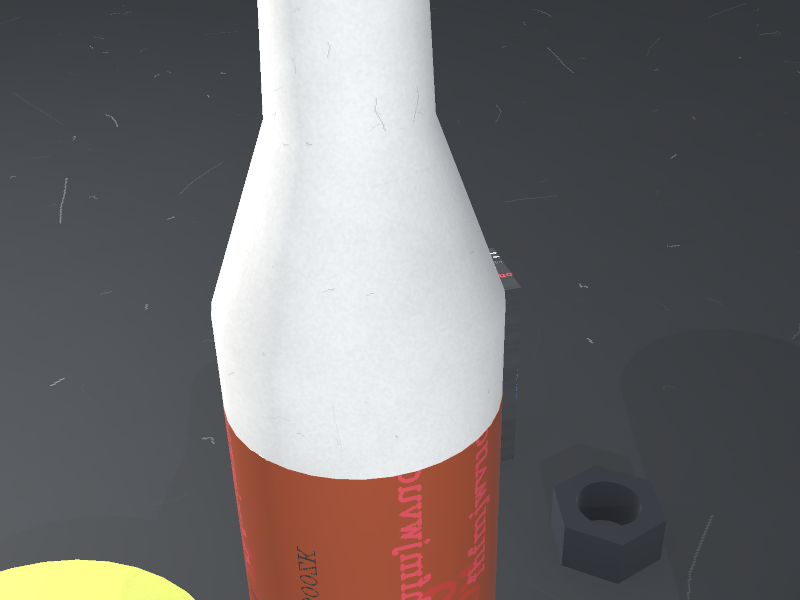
depth separation point (310, 589) to point (662, 208) (centimetres) ... 32.4
depth of point (303, 489) (centimetres) ... 20.6
sensor-to-point (451, 351) distance (centimetres) ... 19.5
camera-to-point (151, 139) distance (centimetres) ... 63.7
point (303, 489) to point (151, 139) straight line (centimetres) ... 47.0
lens-to-point (96, 543) distance (centimetres) ... 34.9
